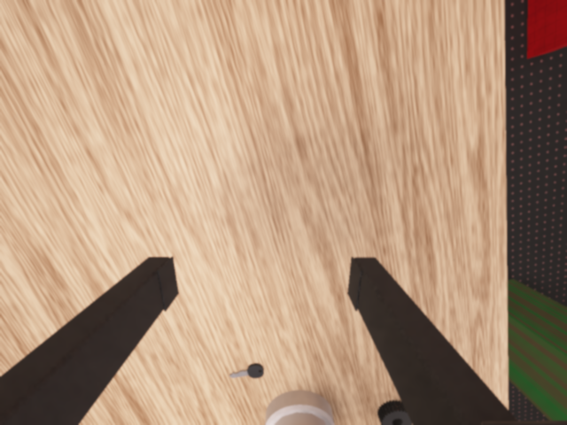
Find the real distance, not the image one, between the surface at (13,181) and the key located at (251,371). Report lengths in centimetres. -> I'd say 32.5 centimetres.
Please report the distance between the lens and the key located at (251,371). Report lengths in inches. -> 10.4 inches or so.
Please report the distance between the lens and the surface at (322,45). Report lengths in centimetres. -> 18.0 centimetres from the camera.
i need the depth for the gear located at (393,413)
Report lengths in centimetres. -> 27.2 centimetres.
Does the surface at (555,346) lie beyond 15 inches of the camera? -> yes
